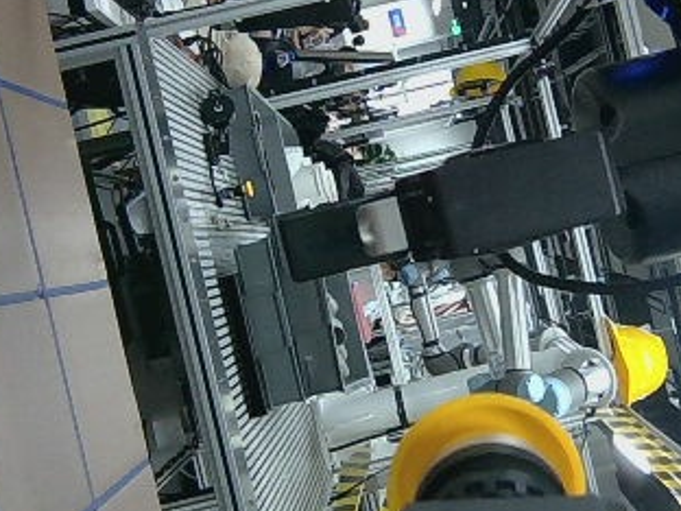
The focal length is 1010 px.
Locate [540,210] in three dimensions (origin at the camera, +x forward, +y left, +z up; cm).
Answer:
(30.0, -6.0, 1.3)

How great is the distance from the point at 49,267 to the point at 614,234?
912 mm

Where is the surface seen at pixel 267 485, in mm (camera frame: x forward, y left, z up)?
(2093, 147, -469)

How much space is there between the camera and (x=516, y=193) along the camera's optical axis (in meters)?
0.299

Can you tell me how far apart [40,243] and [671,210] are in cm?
93.7

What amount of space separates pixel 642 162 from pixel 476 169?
67 millimetres

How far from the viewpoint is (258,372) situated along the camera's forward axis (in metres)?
2.126

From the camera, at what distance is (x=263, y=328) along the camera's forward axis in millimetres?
2125

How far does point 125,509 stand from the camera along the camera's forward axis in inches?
48.76

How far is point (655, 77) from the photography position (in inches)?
13.30

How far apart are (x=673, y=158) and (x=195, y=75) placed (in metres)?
2.048

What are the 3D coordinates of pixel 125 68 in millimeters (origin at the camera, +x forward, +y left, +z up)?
(1924, 399, 349)

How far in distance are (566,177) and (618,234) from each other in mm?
63

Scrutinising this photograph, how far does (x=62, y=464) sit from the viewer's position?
107.8 cm

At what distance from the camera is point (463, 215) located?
298mm

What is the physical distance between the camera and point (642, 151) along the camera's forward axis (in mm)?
328

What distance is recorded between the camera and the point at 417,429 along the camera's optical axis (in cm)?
20.2

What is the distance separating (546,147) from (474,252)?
1.51 inches
